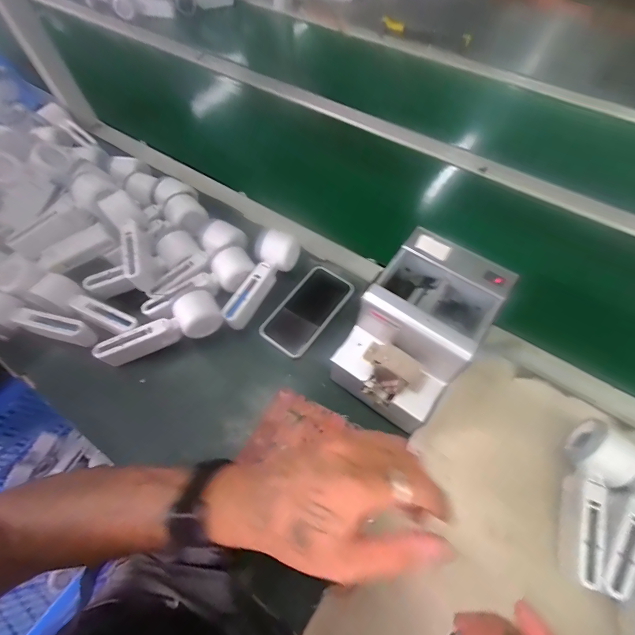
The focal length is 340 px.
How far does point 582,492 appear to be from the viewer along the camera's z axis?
13.95 inches

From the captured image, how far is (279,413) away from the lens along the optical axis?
0.401 m

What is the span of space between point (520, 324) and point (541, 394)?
175 mm

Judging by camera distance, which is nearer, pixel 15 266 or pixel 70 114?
pixel 15 266

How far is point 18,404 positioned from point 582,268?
45.26 inches

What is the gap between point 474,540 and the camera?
367 mm

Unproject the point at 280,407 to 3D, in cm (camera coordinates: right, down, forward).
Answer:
(-4.4, 10.8, 40.4)

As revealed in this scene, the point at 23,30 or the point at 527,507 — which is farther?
the point at 23,30

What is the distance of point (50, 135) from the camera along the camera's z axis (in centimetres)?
56.7

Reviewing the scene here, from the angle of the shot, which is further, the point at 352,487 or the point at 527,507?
the point at 527,507

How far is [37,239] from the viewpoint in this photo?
477 millimetres

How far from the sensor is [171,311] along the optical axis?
0.463 m

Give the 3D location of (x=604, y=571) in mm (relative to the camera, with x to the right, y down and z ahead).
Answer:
(277, 245, 326)

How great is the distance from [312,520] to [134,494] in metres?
0.153

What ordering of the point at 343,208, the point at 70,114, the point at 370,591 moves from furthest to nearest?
the point at 343,208, the point at 70,114, the point at 370,591

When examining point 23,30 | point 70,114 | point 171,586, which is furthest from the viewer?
point 70,114

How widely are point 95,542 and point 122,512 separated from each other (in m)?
0.025

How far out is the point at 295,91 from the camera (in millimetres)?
926

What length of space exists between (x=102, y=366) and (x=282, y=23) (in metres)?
1.069

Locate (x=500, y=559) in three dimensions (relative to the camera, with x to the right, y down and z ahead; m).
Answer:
(0.193, 0.255, 0.356)

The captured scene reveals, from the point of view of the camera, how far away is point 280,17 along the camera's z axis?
38.17 inches

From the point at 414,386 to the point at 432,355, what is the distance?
4.0 centimetres

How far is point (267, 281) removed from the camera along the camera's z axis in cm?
48.7
